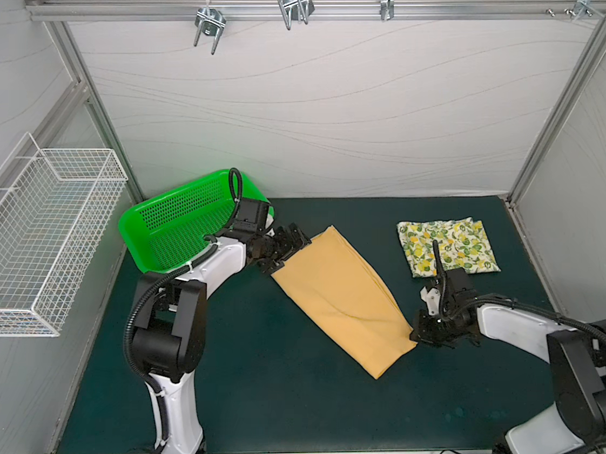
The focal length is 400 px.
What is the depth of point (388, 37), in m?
0.89
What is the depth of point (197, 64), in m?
0.94
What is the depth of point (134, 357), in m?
0.53
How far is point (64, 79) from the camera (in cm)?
90.8
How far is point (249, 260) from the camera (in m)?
0.75
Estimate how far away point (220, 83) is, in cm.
97.7
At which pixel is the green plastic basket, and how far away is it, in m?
(166, 232), 1.143 m
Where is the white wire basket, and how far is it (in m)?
(44, 221), 0.756 m
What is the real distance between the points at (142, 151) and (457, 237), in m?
0.93
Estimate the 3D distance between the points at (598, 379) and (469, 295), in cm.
30.8
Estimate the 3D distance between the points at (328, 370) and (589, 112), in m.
0.88
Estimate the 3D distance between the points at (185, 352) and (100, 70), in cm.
77.7
